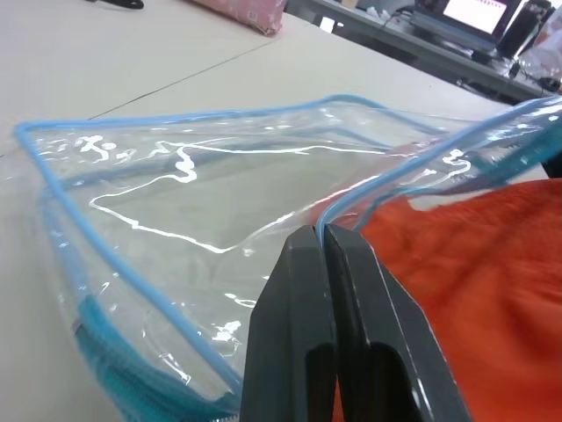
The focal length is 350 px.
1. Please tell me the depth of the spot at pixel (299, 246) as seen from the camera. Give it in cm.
approximately 7.6cm
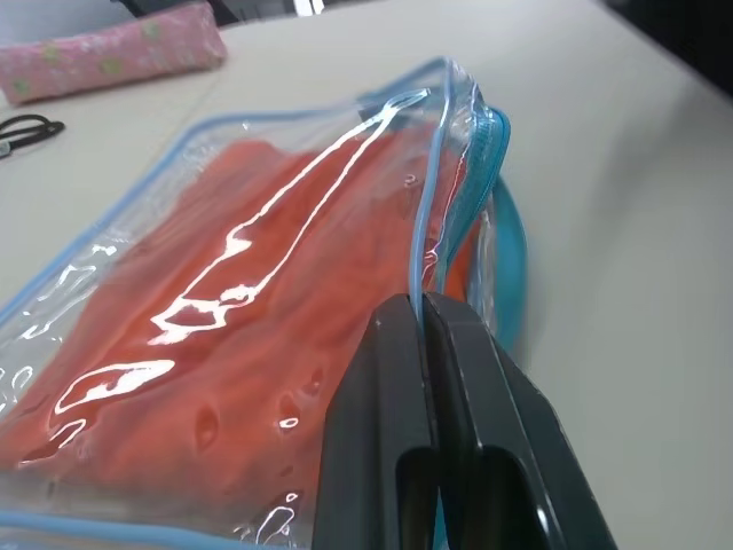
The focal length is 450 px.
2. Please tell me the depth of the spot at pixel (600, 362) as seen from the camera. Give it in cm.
approximately 15.4cm
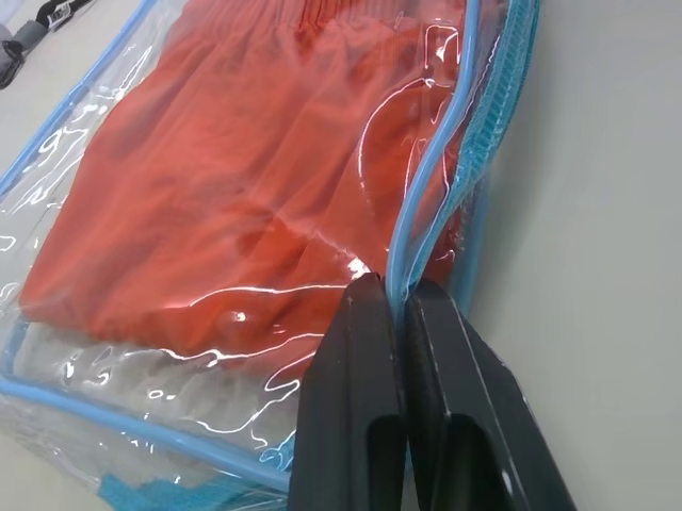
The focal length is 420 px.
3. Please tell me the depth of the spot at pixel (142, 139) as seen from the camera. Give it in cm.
approximately 16.6cm
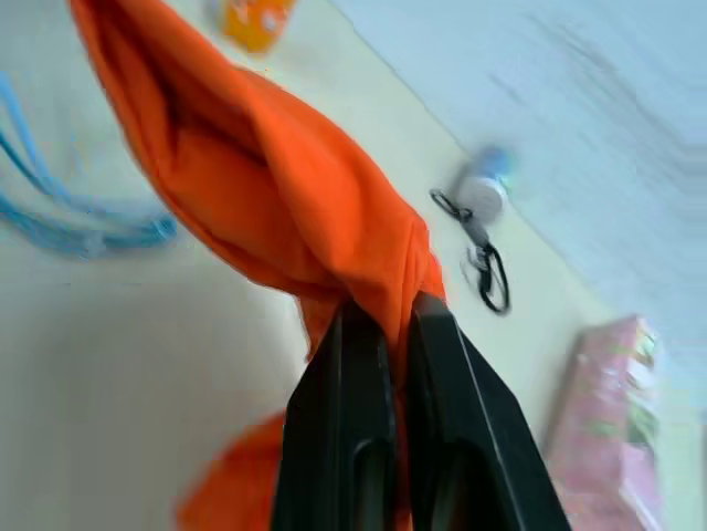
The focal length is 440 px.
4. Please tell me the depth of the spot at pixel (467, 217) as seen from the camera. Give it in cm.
approximately 52.5cm
